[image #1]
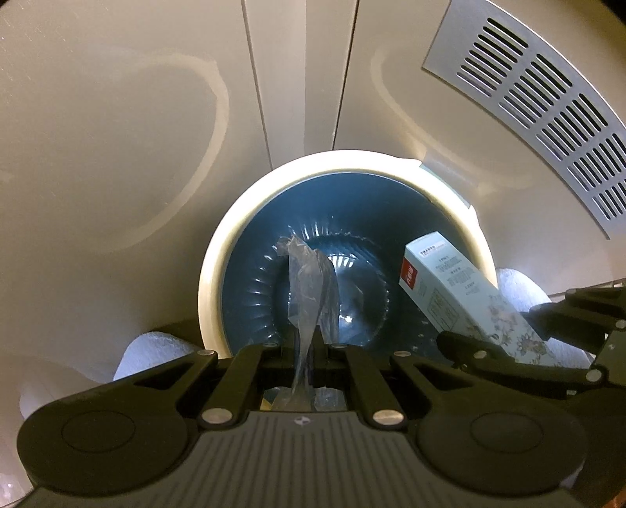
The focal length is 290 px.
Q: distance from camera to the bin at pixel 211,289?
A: Estimated at 249 millimeters.
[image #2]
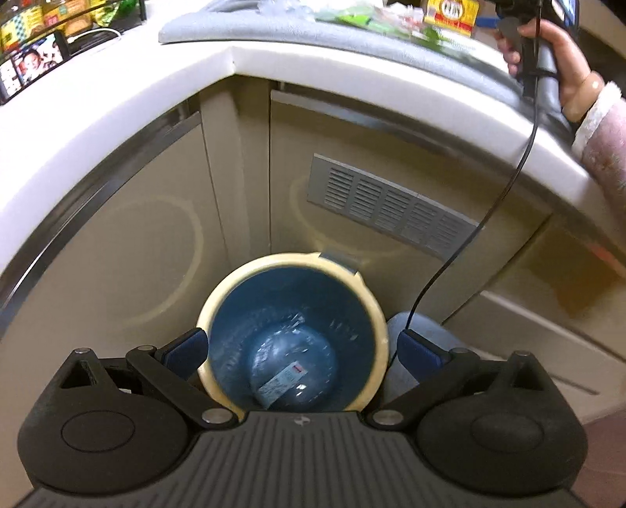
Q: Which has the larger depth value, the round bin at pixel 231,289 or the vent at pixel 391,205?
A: It would be the round bin.
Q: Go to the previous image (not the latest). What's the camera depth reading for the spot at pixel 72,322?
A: Around 143 millimeters.
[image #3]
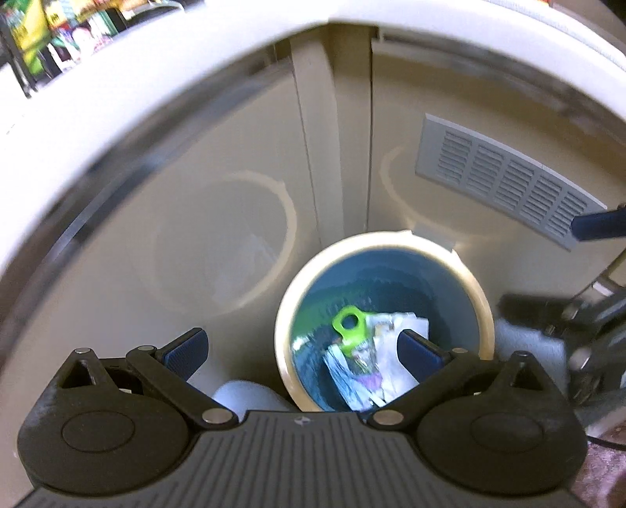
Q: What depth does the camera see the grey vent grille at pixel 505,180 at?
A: The depth is 256 millimeters.
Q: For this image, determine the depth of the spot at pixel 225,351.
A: It's roughly 356 millimeters from the lens.
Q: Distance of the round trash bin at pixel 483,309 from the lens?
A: Somewhere near 334 millimeters.
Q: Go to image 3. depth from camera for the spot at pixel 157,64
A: It's about 122 millimeters away.
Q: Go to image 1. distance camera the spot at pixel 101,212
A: It's 130 millimeters away.
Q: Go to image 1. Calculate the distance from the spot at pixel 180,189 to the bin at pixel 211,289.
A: ~94 millimeters
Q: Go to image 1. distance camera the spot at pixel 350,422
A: It's roughly 59 millimeters from the lens.
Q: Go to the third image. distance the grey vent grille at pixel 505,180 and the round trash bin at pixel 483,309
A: It comes to 173 millimeters.
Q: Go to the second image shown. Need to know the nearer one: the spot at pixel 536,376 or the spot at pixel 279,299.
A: Closer: the spot at pixel 536,376
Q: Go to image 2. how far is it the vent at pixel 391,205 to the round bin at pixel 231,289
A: Somewhere around 270 millimeters.
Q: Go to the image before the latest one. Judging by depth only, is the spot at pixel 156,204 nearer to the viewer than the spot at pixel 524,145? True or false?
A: False
